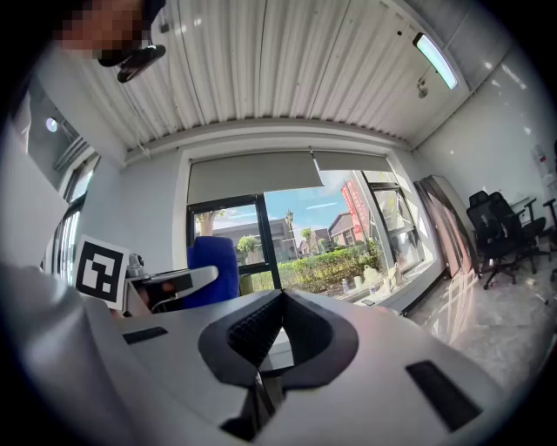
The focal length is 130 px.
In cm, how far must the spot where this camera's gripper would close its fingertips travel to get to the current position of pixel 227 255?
12.1

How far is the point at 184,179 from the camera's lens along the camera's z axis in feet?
4.55

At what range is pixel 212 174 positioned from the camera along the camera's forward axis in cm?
151.7

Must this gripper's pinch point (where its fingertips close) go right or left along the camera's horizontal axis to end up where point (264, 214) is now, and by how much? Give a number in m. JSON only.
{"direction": "left", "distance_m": 0.197}

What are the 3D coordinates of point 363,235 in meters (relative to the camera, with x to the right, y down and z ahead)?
(1.184, 0.161, 1.738)

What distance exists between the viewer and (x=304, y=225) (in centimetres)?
158.8

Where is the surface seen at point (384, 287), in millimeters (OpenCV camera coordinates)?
(1294, 791, 1327)

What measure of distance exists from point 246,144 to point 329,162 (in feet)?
4.00

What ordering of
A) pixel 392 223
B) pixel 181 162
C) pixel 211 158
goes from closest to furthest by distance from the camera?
1. pixel 181 162
2. pixel 211 158
3. pixel 392 223

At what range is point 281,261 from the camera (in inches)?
56.48

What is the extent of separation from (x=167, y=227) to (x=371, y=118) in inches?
130.28

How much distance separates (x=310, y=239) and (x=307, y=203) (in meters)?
0.47

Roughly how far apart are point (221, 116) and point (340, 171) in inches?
74.79

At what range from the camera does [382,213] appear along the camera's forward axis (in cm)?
189.8

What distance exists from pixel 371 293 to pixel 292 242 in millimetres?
1078

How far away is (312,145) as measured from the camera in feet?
5.89

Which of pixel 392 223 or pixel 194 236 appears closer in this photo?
pixel 194 236

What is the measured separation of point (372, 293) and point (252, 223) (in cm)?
160.3

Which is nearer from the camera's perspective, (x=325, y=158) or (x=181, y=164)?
(x=181, y=164)

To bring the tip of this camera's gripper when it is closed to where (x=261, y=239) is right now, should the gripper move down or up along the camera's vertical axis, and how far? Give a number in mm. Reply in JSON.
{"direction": "down", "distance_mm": 118}

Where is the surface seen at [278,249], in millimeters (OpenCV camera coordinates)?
(-34, 281, 1462)

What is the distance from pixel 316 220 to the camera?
1.63 metres

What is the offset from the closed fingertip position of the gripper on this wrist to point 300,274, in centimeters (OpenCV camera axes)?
(22.0, 51.9, 133.0)

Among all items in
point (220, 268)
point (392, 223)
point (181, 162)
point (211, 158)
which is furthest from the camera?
point (392, 223)

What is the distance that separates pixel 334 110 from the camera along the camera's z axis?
151.2cm

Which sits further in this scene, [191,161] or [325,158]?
[325,158]

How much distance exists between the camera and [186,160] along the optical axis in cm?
143.5
